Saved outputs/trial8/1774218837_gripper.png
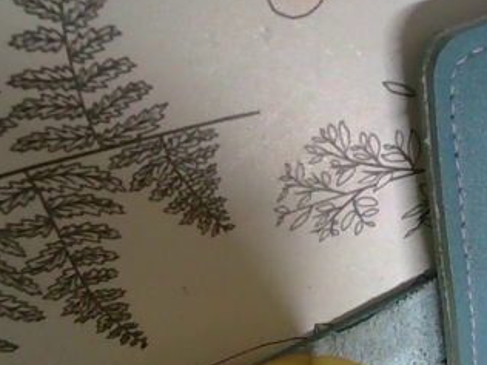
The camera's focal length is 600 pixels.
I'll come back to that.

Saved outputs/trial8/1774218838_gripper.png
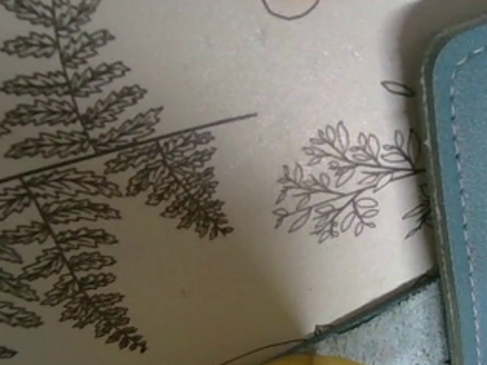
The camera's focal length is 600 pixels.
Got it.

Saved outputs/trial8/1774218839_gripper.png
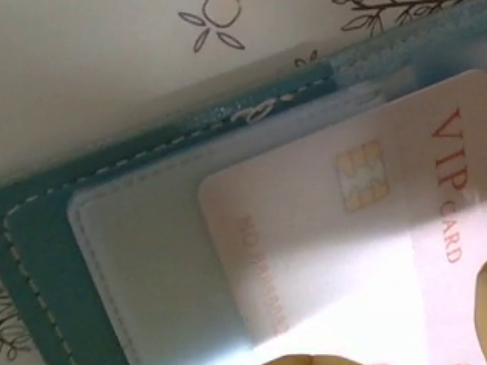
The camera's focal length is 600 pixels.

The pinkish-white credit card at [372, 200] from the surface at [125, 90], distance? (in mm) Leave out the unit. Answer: 44
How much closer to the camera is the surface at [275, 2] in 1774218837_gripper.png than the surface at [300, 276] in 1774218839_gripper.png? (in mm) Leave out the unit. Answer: 32
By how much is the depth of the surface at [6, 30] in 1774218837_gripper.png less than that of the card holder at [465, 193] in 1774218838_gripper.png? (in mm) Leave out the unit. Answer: 22
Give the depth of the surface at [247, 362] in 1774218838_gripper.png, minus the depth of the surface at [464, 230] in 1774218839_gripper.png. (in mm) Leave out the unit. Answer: -20
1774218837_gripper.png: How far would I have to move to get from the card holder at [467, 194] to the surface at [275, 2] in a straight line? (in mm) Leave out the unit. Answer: 40
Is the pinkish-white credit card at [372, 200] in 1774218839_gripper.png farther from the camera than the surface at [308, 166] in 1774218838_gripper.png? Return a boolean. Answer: True
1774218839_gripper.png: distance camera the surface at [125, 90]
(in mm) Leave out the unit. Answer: 90
